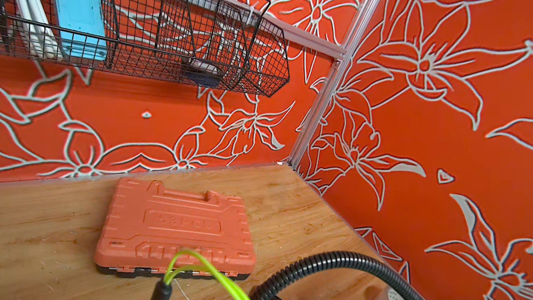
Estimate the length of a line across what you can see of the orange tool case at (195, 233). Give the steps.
Real size ≈ 26.2 cm
Edges: (104, 225), (251, 239)
Size in the image = √((251 − 104)² + (239 − 225)²) = 148 px
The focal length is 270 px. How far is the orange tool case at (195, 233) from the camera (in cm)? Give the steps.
Depth = focal length × real size ÷ size in the image = 270 × 26.2 ÷ 148 = 47.8 cm
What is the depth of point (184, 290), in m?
0.47
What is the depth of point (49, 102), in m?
0.46
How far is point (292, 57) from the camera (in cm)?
75.7
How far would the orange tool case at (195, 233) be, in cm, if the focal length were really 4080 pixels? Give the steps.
Depth = focal length × real size ÷ size in the image = 4080 × 26.2 ÷ 148 = 722.3 cm
